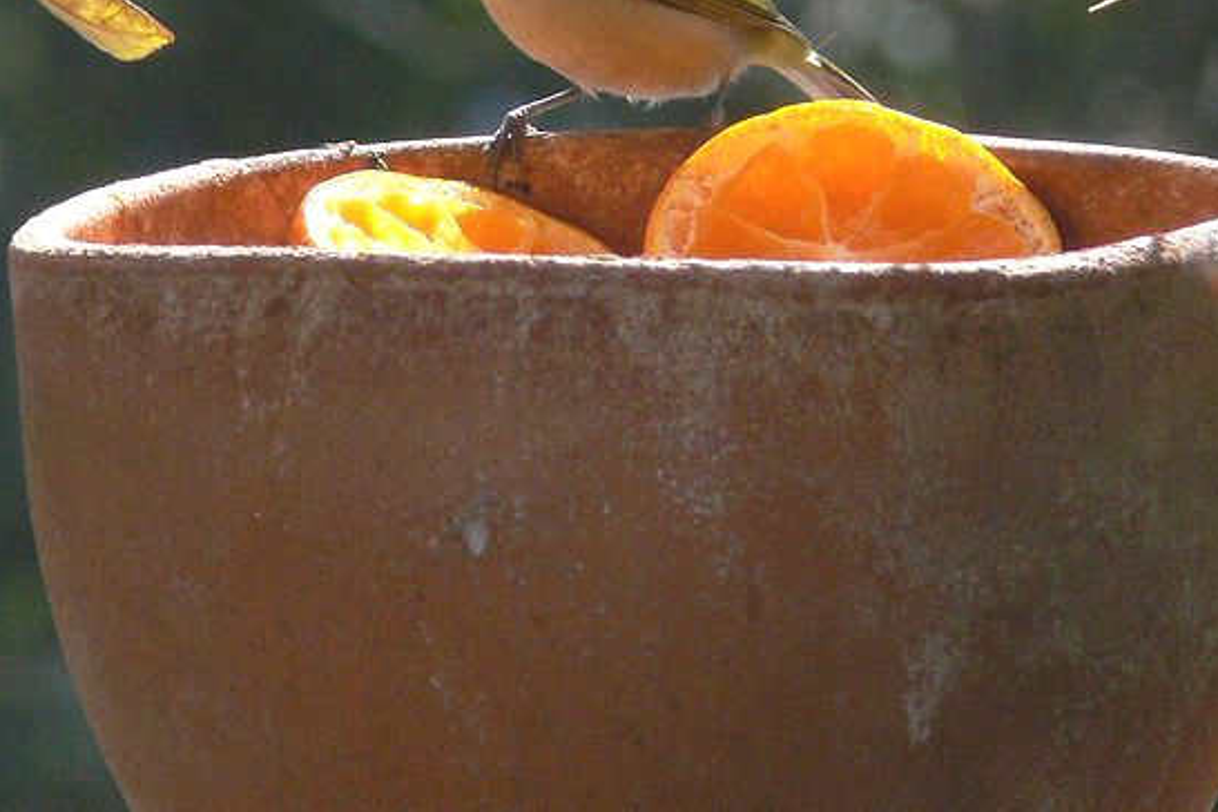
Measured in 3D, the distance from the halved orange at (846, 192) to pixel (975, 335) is 10 cm.
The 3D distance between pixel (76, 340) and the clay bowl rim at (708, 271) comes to 12 cm.
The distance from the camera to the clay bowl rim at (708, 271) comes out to 79 cm.
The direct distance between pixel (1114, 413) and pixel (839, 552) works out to 5 cm.
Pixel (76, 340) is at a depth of 83 cm.
